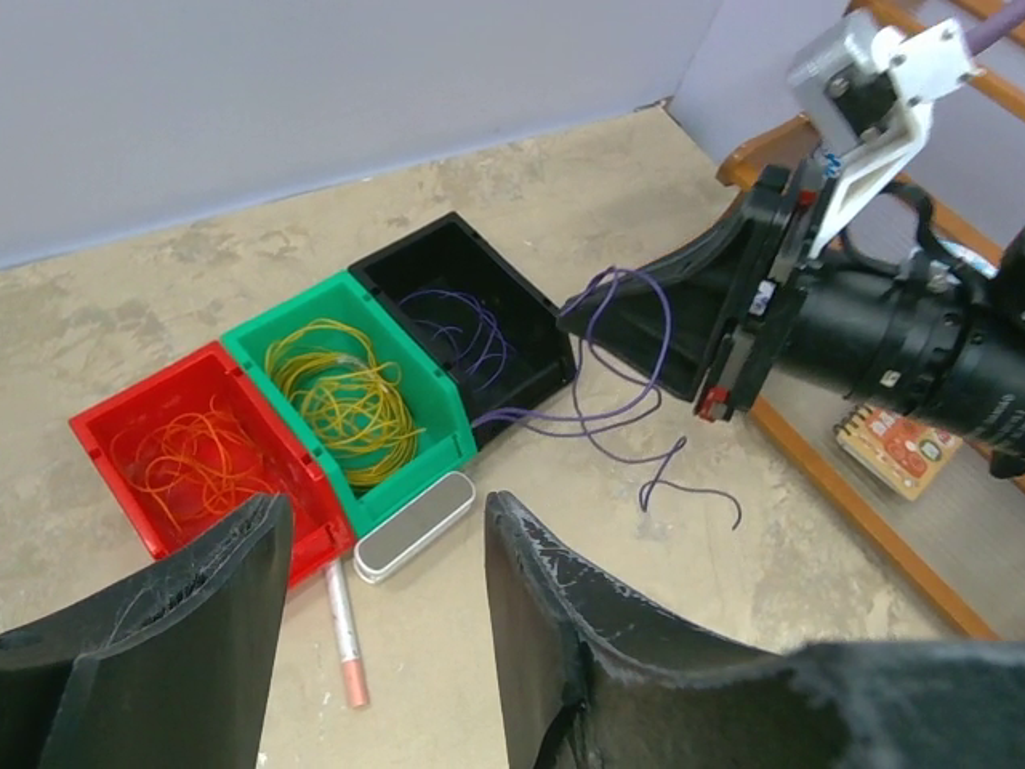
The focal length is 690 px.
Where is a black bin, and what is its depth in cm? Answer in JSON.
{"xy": [508, 364], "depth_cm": 62.2}
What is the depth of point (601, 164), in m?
0.799
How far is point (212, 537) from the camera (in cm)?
11.2
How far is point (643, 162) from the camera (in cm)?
81.1
